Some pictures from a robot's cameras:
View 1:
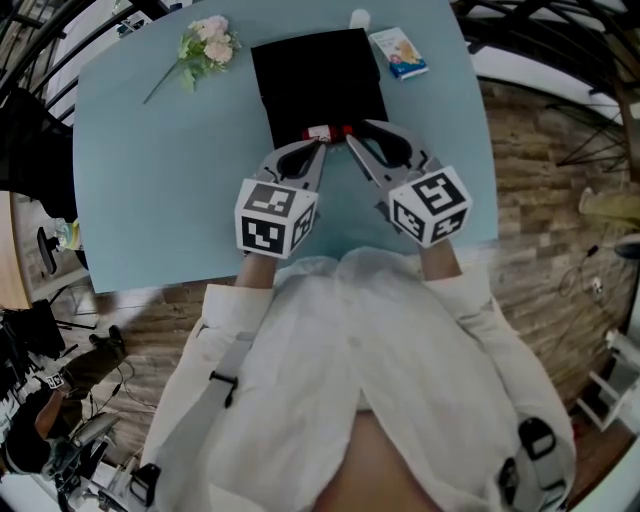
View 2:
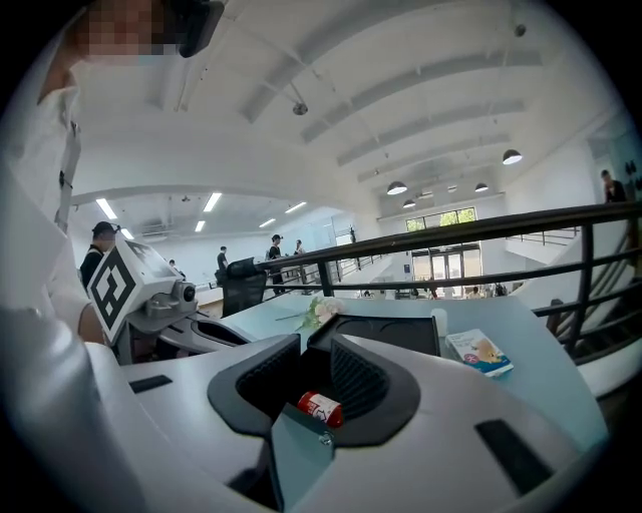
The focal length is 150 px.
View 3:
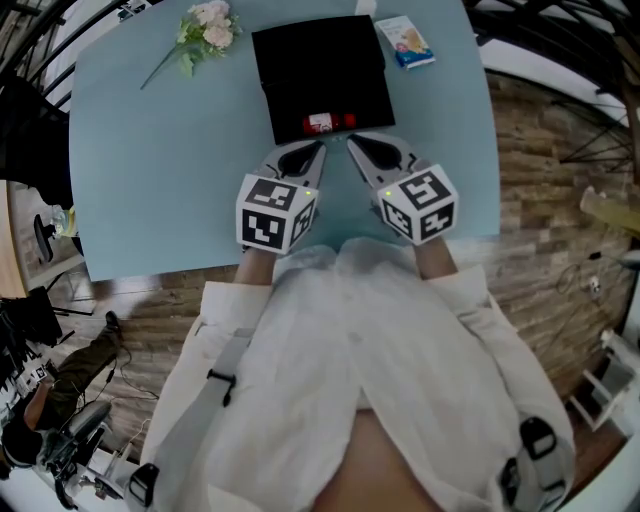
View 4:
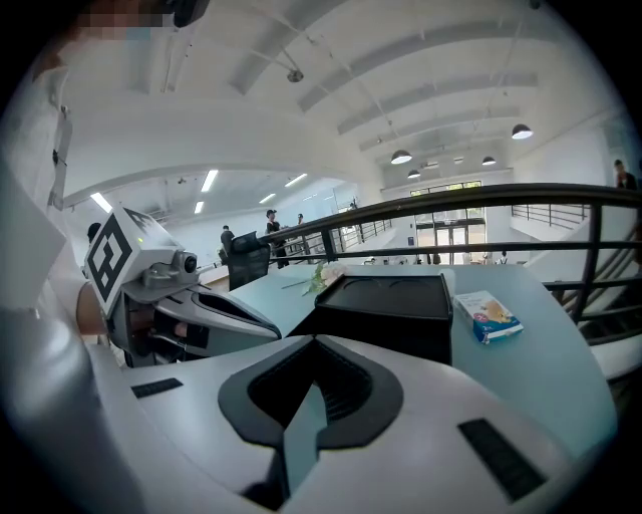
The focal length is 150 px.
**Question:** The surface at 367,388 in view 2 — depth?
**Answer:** 6.6cm.

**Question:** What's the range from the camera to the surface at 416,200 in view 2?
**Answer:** 509.4cm.

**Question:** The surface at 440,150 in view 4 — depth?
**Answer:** 357.8cm.

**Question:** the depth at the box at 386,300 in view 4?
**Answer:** 25.5cm.

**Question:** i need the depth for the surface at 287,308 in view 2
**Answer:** 74.1cm.

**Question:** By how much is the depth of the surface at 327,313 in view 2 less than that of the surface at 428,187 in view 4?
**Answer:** 434.8cm.

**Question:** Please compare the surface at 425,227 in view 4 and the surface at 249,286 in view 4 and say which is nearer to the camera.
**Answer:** The surface at 249,286 in view 4.

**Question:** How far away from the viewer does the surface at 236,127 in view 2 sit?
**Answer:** 193.2cm.

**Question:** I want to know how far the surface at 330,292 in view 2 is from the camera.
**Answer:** 92.2cm.

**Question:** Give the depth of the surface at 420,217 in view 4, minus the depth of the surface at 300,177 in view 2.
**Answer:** 224.1cm.

